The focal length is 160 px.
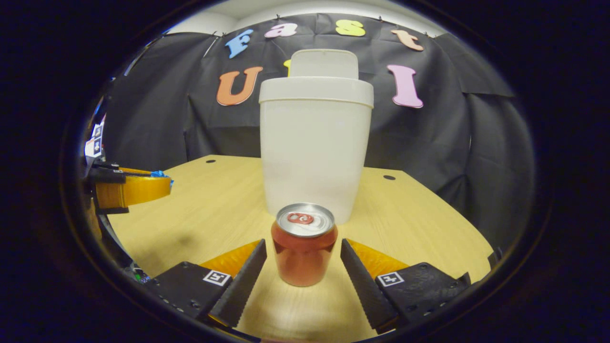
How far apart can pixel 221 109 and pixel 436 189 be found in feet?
4.601

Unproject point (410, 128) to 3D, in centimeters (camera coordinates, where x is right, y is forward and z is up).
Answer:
(52.3, 59.9, 27.4)

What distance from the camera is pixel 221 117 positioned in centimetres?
76.7

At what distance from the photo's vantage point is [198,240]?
19.7 cm

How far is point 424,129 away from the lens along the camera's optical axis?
57.2 cm

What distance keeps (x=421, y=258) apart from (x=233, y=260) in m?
0.285

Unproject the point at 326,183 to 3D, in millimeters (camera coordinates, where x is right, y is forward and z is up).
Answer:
(35, 265, -14)

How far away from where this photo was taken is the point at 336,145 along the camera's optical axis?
0.761ft

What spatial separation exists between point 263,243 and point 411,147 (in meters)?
0.808

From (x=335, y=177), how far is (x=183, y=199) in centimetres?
40.2

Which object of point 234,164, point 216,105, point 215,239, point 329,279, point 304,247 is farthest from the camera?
point 216,105

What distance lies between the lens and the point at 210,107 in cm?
74.6

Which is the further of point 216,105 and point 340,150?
point 216,105

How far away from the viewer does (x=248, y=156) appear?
837 millimetres

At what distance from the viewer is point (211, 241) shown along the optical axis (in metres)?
0.205

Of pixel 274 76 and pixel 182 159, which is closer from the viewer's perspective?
pixel 274 76

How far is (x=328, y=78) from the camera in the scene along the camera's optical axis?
18.8 cm

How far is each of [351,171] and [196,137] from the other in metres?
1.079

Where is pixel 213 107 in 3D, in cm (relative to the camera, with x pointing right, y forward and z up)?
(-60.5, 74.5, 50.9)

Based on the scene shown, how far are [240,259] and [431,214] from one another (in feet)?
1.467

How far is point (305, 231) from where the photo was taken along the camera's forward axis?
12.1 cm

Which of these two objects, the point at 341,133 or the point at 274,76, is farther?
the point at 274,76

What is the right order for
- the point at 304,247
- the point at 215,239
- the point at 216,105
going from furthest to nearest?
the point at 216,105
the point at 215,239
the point at 304,247
